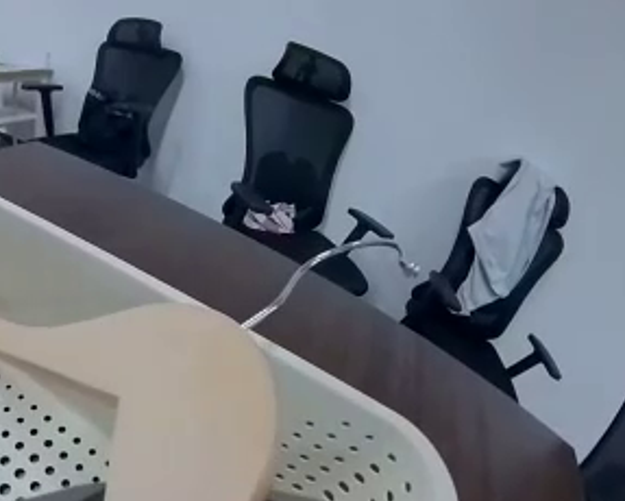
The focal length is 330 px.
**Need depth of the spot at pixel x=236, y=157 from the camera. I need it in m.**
Approximately 1.760 m

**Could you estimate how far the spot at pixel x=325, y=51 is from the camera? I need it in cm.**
Approximately 150.9 cm

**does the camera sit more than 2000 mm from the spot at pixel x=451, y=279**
Nope

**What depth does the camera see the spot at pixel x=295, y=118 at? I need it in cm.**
Approximately 144.0 cm

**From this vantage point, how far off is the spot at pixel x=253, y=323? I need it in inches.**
Approximately 13.7 in

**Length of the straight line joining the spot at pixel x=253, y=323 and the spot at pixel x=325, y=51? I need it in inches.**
Approximately 60.2 in

